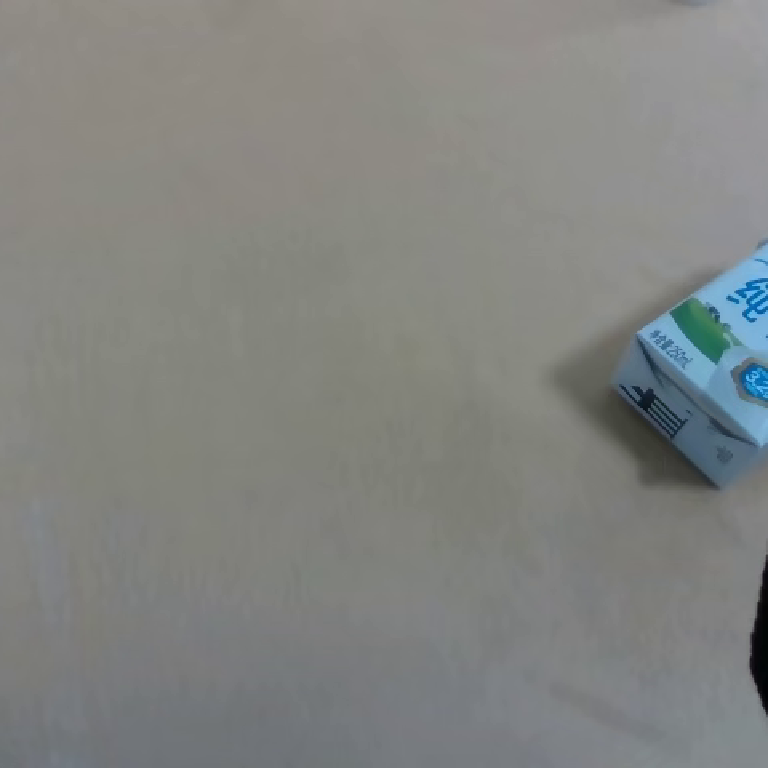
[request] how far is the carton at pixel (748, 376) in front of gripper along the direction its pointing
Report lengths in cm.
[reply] 24.4 centimetres
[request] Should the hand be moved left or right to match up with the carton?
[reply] right
